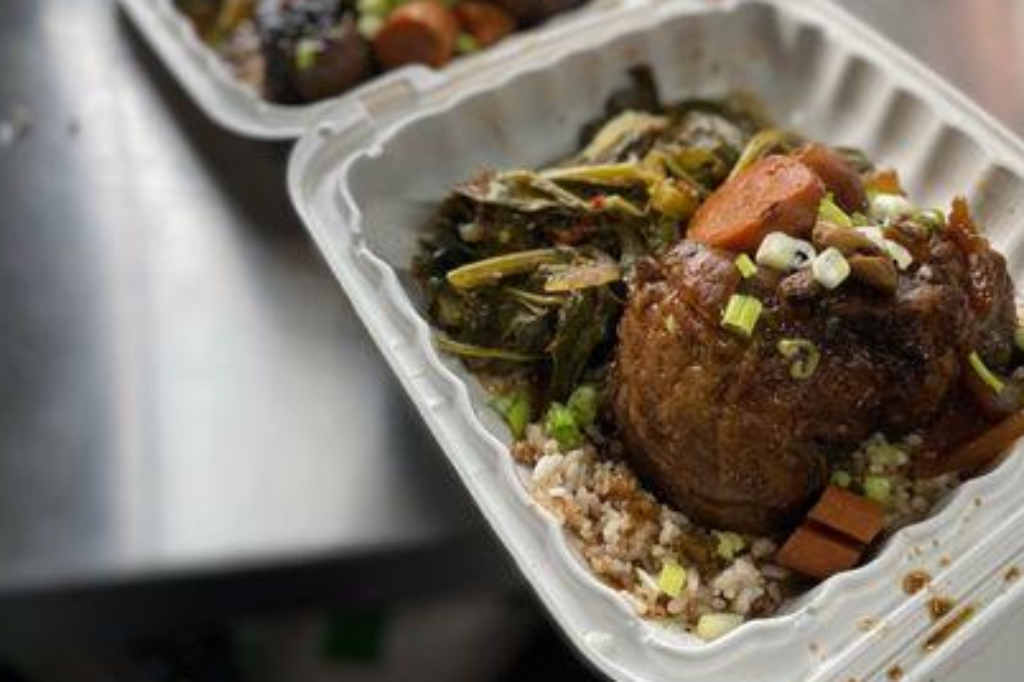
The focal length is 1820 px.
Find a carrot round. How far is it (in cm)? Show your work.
Position in the image: (760, 204)
Opposite edges: (689, 235), (818, 179)
Size in pixels = sqrt((818 - 689)**2 + (235 - 179)**2) = 141 px
Real size ~ 3.7 cm
Distance = focal length * real size / size in pixels = 1820 * 3.7 / 141 = 47.8 cm
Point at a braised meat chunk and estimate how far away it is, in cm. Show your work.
Position in the image: (788, 372)
Opposite edges: (620, 428), (1012, 296)
Size in pixels = sqrt((1012 - 620)**2 + (428 - 296)**2) = 414 px
Real size ~ 10.6 cm
Distance = focal length * real size / size in pixels = 1820 * 10.6 / 414 = 46.6 cm
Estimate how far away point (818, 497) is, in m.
0.468
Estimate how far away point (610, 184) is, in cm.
53.8
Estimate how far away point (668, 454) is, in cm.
47.3
